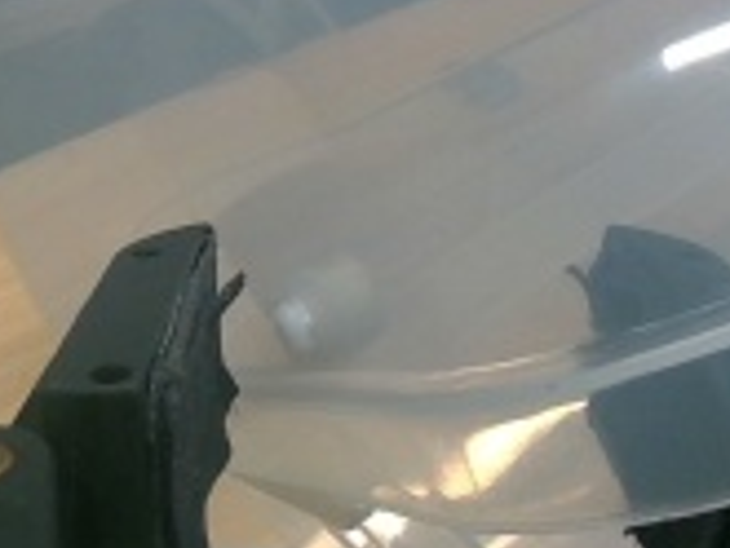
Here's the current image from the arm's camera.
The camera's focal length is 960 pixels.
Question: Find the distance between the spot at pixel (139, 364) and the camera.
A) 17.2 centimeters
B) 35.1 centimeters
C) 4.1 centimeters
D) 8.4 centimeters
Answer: D

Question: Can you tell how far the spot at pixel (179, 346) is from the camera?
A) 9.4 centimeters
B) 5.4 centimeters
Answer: A

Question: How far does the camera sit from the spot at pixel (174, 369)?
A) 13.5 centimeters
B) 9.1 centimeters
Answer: B

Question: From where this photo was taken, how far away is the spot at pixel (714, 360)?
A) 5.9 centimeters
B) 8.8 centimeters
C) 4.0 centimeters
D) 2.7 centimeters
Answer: B

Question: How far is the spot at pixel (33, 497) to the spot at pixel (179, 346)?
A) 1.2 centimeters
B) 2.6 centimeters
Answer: B

